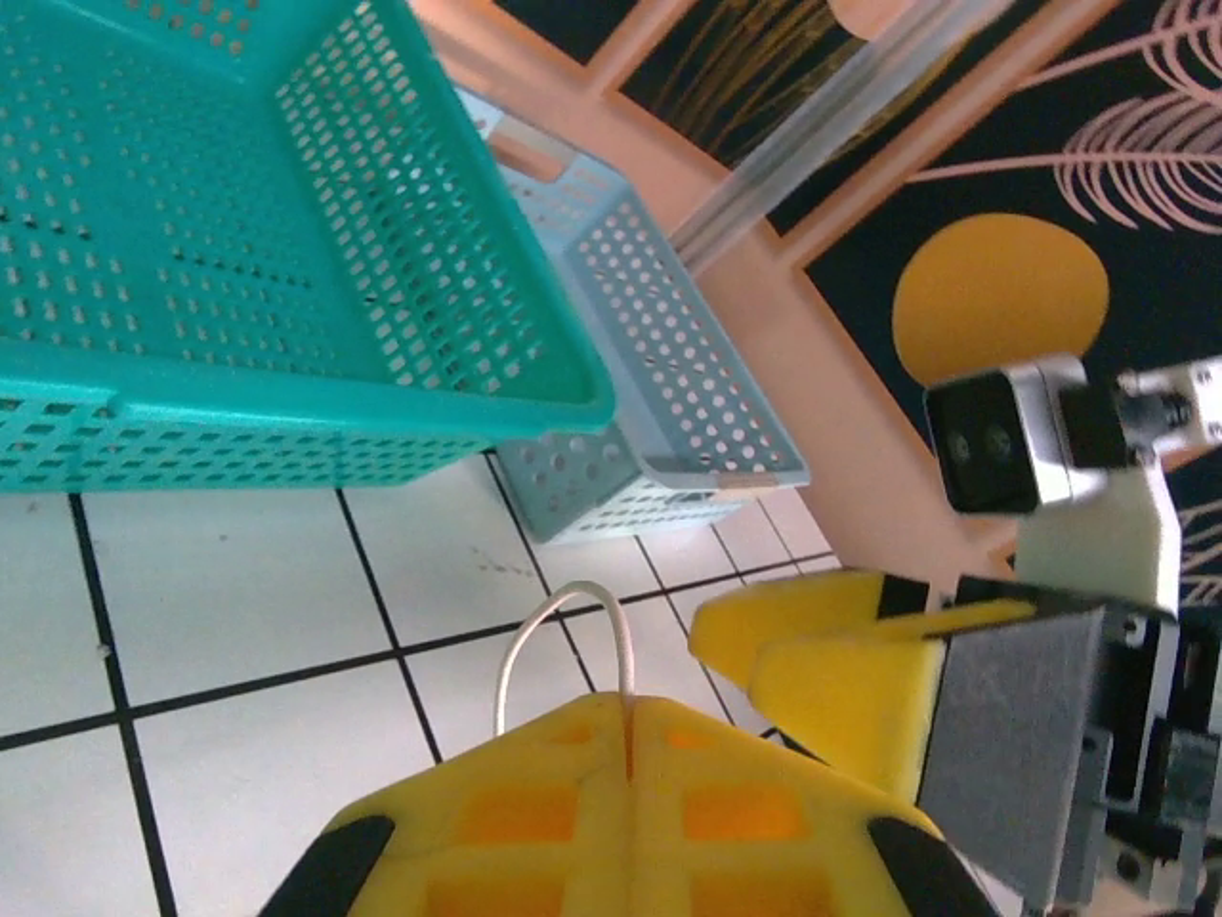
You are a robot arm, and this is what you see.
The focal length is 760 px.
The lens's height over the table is 248 millimetres.
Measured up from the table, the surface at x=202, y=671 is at 0 millimetres.
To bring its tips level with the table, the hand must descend 183 millimetres.
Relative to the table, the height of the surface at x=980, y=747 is 195 millimetres.
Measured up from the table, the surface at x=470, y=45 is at 74 millimetres.
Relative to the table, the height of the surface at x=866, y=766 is 176 millimetres.
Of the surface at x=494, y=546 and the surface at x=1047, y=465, the surface at x=494, y=546 is lower.
